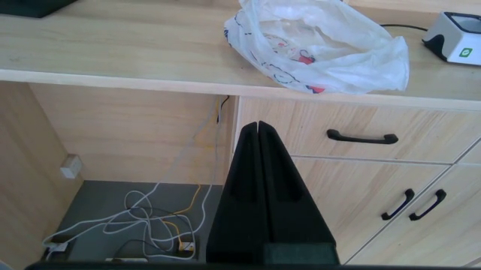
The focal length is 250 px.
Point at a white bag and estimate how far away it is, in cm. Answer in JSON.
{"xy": [310, 41], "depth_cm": 49.1}
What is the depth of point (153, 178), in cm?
124.5
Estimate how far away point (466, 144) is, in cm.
45.7
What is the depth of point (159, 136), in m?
1.048
